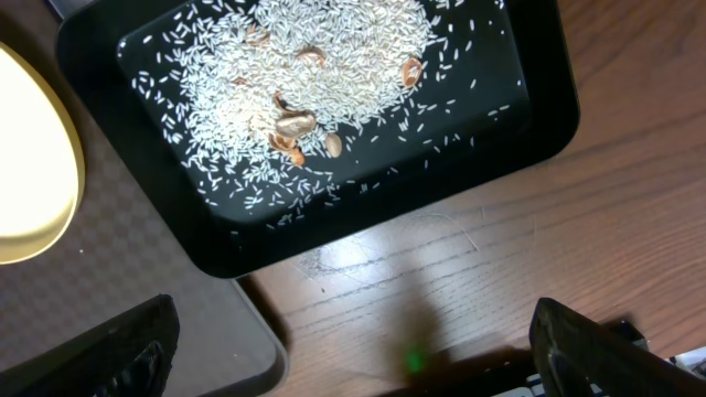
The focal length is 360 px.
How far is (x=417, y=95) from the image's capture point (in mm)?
245

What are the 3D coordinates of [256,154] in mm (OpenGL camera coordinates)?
(-68, 31, -263)

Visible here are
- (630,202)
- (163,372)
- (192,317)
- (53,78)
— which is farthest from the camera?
(192,317)

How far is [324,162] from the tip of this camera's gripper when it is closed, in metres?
0.181

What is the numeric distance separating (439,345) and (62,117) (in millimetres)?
354

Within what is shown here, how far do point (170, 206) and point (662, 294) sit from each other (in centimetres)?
40.8

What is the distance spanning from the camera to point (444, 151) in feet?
0.853

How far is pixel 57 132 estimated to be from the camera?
0.850ft

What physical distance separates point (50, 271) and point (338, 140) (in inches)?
10.86

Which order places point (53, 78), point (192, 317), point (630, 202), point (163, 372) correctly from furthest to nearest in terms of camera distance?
point (192, 317) → point (630, 202) → point (53, 78) → point (163, 372)

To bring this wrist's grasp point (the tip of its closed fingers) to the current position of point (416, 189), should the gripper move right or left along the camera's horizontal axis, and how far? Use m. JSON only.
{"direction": "right", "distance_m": 0.049}

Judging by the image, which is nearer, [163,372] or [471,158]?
[163,372]

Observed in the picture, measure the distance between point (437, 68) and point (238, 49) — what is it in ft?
0.435

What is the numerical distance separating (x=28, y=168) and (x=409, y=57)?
29.6 cm

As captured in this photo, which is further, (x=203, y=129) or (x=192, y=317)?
(x=192, y=317)

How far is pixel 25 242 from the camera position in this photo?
0.957 ft

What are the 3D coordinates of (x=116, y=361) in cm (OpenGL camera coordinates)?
(-4.7, -3.3, -7.2)

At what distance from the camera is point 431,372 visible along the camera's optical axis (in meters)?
0.347

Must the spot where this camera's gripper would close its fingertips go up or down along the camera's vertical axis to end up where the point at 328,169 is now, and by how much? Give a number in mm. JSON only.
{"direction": "up", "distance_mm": 55}

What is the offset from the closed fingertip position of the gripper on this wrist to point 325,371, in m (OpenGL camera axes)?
(-0.023, -0.136, -0.254)

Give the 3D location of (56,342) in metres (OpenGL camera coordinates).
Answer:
(-0.277, -0.138, -0.336)

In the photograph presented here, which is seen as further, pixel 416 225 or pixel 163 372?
pixel 416 225

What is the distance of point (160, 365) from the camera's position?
0.088m

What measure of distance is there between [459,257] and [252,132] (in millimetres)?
192

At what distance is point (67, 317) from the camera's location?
324mm

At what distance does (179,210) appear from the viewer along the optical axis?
0.845 feet

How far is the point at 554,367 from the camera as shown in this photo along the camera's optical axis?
0.278ft
